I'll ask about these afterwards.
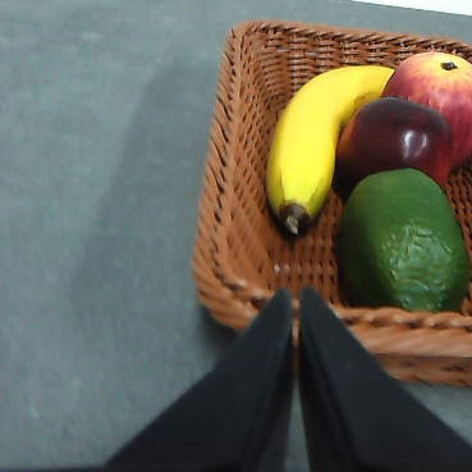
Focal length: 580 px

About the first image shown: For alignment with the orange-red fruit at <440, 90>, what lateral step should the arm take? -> 8.4 centimetres right
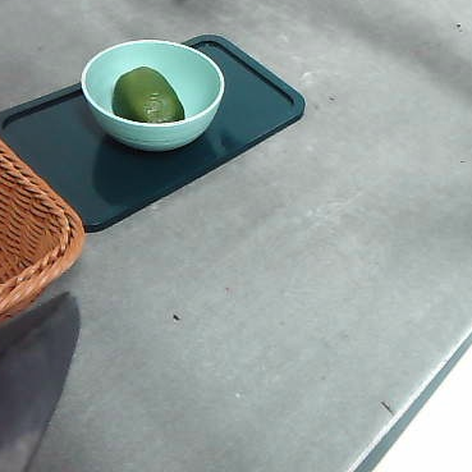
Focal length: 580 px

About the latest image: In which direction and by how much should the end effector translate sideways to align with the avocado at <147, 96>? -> 13.2 centimetres left
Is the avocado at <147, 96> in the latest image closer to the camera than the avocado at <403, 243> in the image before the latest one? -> No
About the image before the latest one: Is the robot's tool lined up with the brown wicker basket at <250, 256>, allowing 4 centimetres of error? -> No
